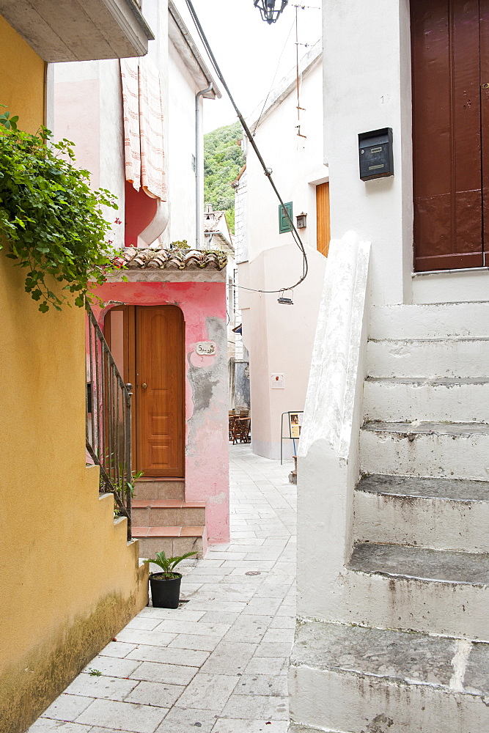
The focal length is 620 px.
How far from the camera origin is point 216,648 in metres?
4.31

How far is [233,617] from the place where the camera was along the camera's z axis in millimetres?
4977

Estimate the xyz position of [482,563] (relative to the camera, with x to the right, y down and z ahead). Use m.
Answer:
(0.98, 0.81, 2.55)

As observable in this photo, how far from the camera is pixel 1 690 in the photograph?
297 centimetres

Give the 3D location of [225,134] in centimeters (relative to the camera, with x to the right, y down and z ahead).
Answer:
(-125, -1522, 4047)

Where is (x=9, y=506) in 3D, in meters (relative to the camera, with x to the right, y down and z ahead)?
(-1.19, 0.71, 3.13)

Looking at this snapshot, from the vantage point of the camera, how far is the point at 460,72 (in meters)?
4.50

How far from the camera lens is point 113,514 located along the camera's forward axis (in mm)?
4609

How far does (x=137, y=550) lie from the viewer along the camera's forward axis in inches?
204

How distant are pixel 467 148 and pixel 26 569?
158 inches

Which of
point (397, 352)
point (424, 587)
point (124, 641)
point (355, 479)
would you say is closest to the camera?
point (424, 587)

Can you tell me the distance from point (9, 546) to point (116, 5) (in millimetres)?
3159

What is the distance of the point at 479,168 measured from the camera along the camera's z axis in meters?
4.45

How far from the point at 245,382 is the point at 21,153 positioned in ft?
68.1

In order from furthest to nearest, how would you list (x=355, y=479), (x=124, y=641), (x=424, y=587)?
(x=124, y=641) > (x=355, y=479) > (x=424, y=587)

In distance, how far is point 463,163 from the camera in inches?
177

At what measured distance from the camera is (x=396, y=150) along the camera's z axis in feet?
14.1

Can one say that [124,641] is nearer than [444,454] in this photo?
No

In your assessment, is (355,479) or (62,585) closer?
(355,479)

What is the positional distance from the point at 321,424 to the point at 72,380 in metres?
1.98

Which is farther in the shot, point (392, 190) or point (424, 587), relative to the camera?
point (392, 190)

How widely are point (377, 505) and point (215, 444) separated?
4.82 meters

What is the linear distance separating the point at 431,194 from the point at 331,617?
3276 mm
